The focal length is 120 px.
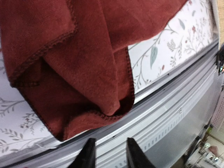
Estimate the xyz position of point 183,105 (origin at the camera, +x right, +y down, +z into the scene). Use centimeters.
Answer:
(18.5, 5.8, 26.1)

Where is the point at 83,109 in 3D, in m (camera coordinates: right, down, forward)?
(-0.029, 0.029, 0.121)

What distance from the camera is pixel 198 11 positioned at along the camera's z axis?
19.7 cm

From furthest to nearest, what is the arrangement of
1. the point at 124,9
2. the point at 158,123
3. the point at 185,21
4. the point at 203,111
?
the point at 203,111 > the point at 158,123 > the point at 185,21 > the point at 124,9

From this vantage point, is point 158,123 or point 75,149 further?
point 158,123

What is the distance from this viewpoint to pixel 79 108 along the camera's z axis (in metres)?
0.121

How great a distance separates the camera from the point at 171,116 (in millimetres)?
245

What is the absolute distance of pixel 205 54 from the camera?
27.2 centimetres

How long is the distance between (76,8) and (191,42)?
23.8 cm

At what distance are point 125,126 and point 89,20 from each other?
0.513 feet

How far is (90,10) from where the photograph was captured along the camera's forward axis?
85 mm

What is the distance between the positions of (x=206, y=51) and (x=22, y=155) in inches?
18.96

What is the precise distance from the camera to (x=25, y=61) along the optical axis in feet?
0.217

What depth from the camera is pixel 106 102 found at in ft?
0.361

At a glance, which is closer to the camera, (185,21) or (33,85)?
(33,85)

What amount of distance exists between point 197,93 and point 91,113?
0.333 m

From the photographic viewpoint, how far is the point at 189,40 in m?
0.202
